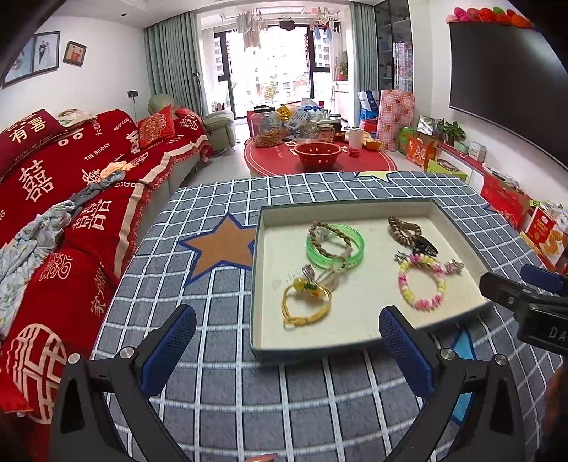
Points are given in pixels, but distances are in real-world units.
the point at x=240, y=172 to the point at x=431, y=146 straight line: 192.5 cm
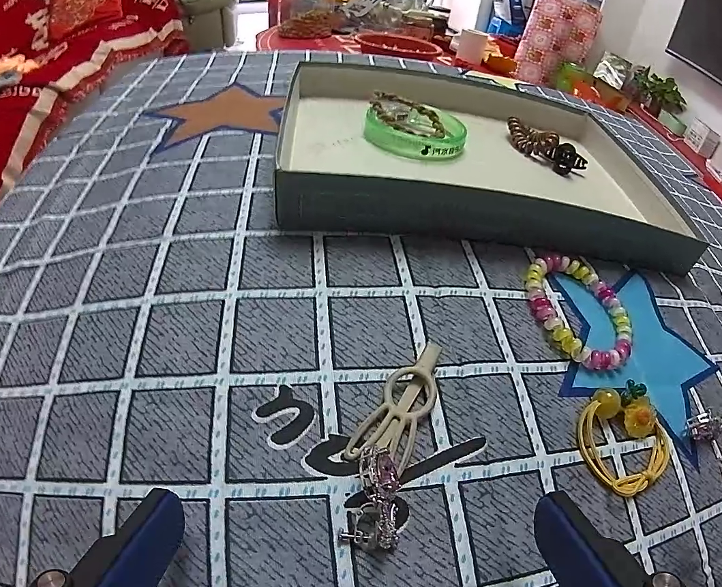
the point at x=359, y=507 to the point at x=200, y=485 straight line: 5.1 cm
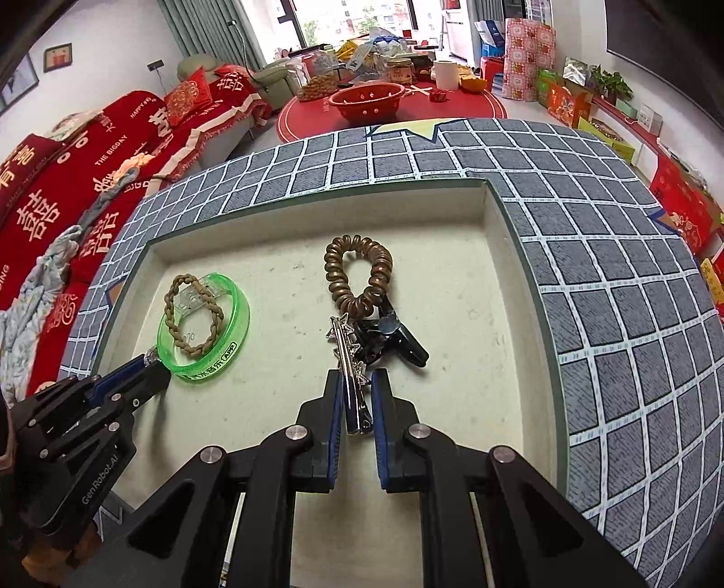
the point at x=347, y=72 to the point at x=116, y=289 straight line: 107.4 cm
